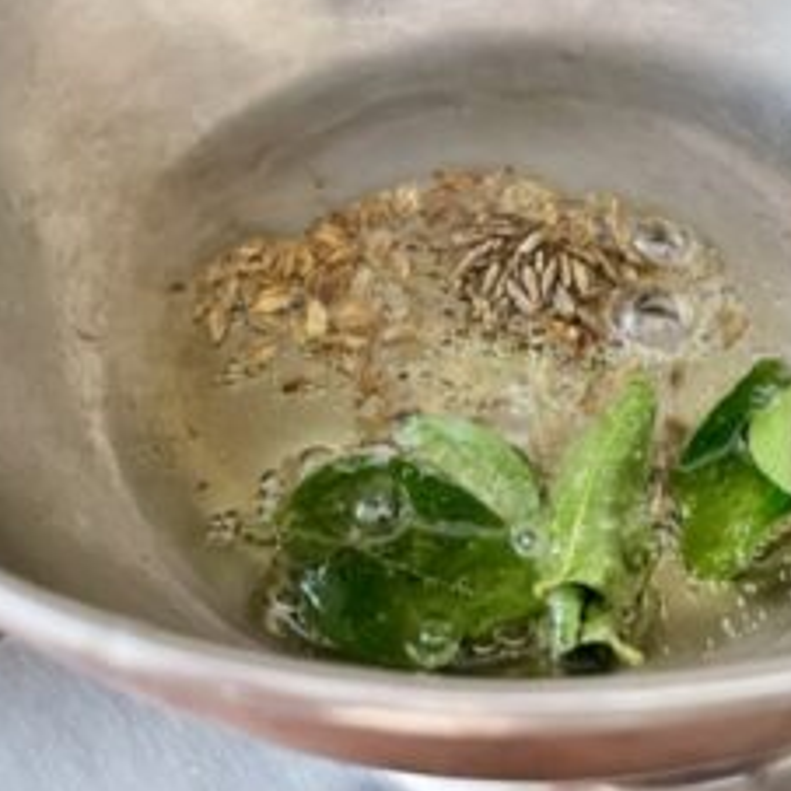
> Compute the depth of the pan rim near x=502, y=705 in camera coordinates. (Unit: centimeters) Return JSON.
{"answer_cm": 22.7}
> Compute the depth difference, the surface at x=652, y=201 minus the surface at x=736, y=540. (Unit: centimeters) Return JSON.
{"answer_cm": 5.7}
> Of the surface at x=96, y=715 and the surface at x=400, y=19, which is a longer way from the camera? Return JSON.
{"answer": "surface at x=400, y=19"}
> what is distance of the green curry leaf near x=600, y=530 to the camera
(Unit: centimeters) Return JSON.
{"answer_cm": 30.3}
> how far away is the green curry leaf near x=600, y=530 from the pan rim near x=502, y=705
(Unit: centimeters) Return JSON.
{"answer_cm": 7.7}
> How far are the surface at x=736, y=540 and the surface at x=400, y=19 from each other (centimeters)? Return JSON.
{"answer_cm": 10.1}
